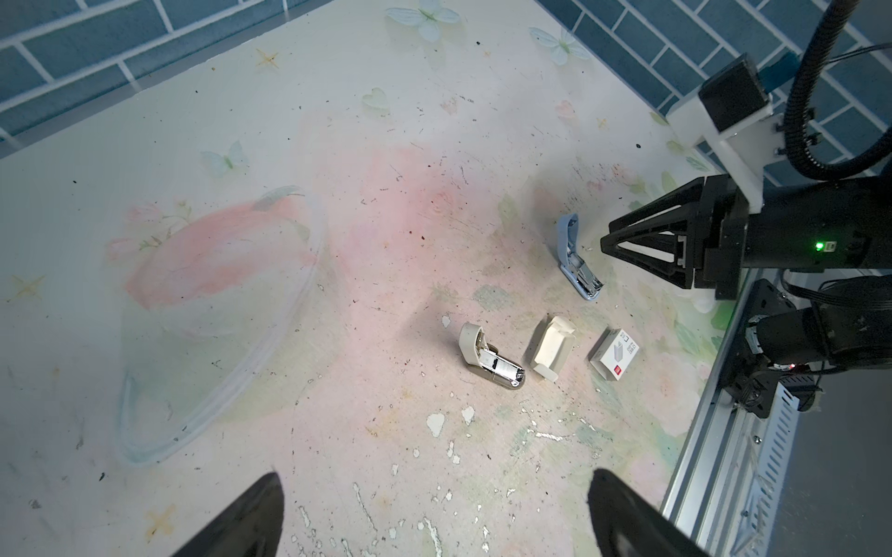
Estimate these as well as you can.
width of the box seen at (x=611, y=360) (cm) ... 4.0
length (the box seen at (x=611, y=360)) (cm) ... 5.7
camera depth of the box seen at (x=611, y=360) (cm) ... 36.4
